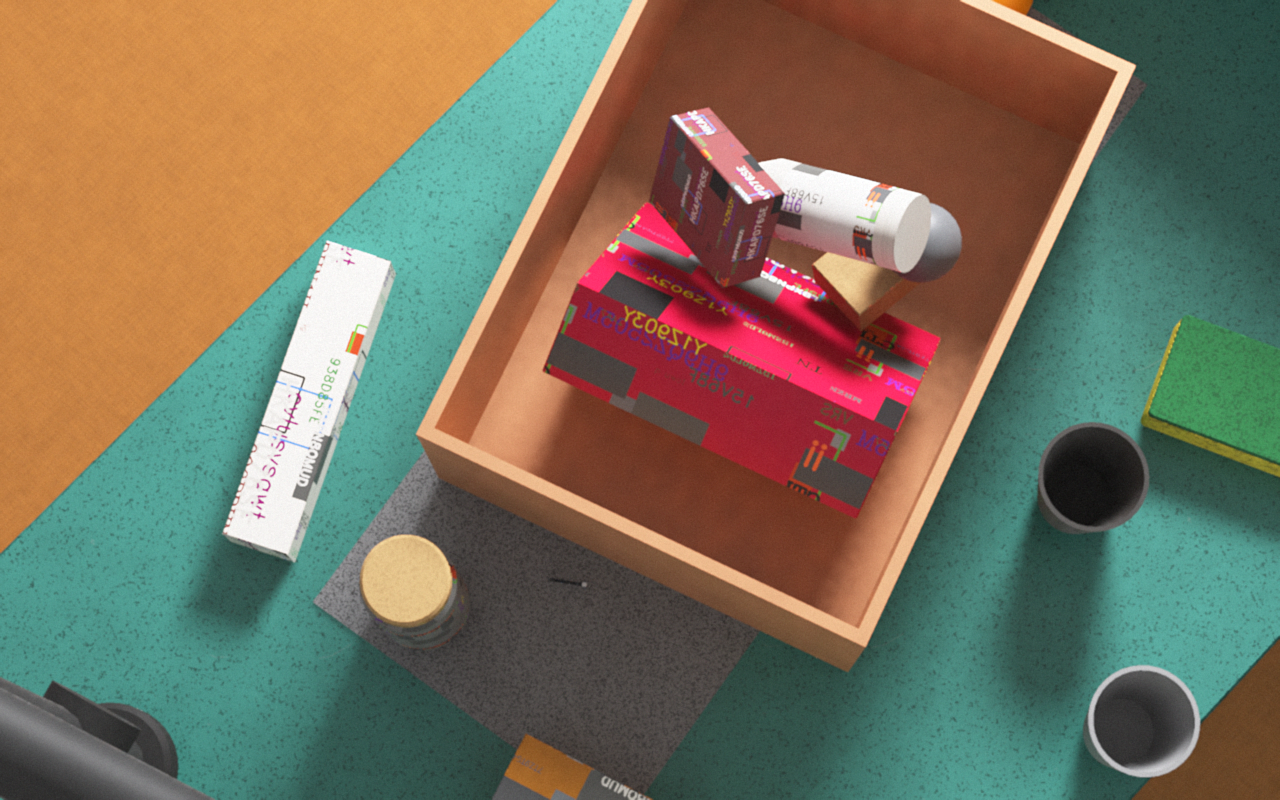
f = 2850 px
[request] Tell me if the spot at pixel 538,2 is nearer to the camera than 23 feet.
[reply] yes
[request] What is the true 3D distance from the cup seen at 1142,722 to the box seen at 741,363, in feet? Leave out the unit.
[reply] 1.2
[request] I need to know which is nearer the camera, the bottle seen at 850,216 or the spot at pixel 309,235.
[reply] bottle seen at 850,216
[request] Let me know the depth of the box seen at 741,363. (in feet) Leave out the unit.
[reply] 5.7
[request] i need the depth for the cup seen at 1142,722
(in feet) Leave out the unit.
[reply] 6.1
